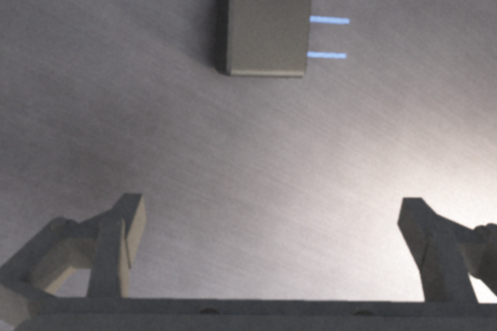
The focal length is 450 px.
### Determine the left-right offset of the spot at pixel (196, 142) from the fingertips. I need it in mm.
Left: 28 mm.

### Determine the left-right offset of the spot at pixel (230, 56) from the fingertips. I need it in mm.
Left: 14 mm.

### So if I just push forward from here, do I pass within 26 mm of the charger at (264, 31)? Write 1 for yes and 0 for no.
0

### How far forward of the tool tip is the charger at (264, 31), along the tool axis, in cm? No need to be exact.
3 cm.

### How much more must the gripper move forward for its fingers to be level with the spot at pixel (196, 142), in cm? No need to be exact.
3 cm.

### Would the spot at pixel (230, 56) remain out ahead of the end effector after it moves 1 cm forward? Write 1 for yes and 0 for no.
1

